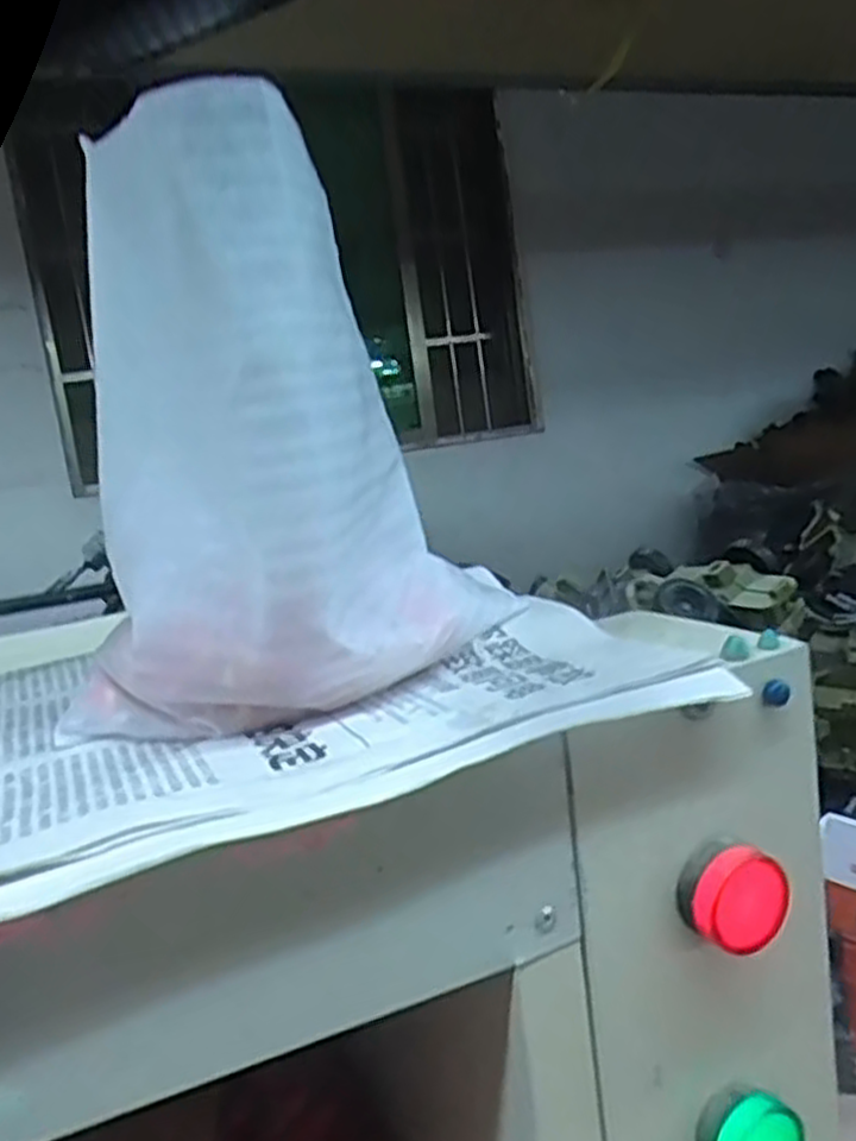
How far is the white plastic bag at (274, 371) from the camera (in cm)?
26.5
